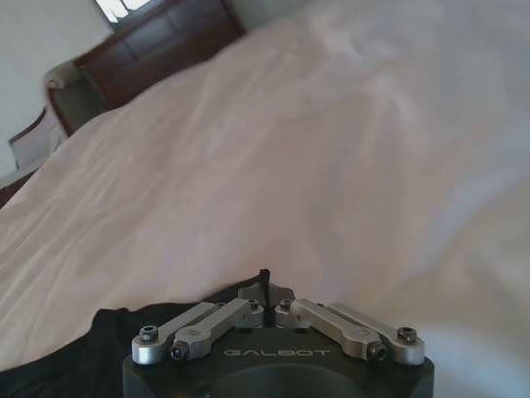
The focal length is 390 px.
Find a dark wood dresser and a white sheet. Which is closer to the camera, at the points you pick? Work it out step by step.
Dark wood dresser: pixel (189, 23), depth ~ 257.3 cm
White sheet: pixel (366, 151), depth ~ 33.8 cm
Depths: 33.8 < 257.3
Closer: white sheet
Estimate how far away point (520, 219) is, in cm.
21.2
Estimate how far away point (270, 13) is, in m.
2.968
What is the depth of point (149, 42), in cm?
264.1
